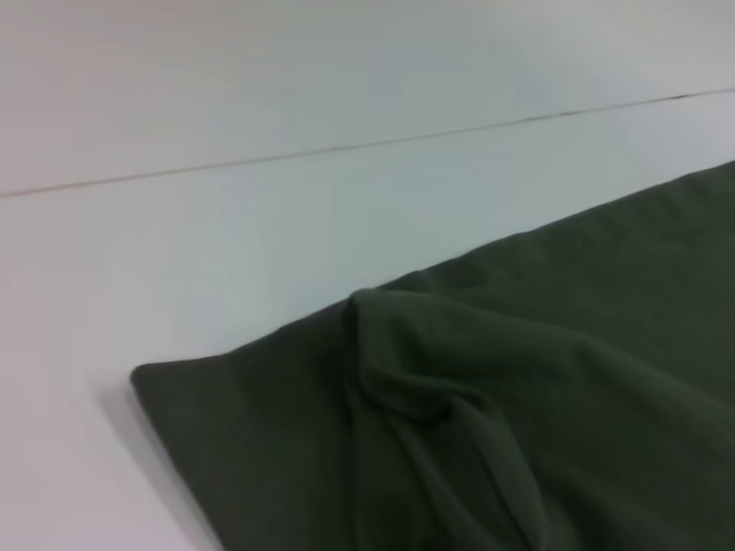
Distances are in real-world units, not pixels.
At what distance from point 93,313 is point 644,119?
0.39 m

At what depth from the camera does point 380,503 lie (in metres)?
0.24

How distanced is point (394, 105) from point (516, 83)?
0.11m

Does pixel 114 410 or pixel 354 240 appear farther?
pixel 354 240

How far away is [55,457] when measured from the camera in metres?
0.24

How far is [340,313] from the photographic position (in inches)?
11.42

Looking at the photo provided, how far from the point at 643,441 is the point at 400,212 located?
16.2 cm

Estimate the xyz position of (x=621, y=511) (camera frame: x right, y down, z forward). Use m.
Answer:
(0.094, 0.083, 0.253)

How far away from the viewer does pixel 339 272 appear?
0.33m

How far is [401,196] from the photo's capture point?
0.38 meters

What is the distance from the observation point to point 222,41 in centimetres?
47.5

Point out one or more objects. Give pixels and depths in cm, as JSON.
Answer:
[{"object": "ridge", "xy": [401, 379], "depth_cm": 26.3}]

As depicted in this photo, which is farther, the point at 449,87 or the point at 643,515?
the point at 449,87

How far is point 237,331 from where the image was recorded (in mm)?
290

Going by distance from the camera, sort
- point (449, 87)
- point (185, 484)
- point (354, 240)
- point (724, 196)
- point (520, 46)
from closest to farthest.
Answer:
1. point (185, 484)
2. point (354, 240)
3. point (724, 196)
4. point (449, 87)
5. point (520, 46)

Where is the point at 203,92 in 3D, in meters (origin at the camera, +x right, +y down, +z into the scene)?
(-0.094, -0.114, 0.424)

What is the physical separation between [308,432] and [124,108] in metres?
0.24

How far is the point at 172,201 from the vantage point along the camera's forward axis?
344 mm
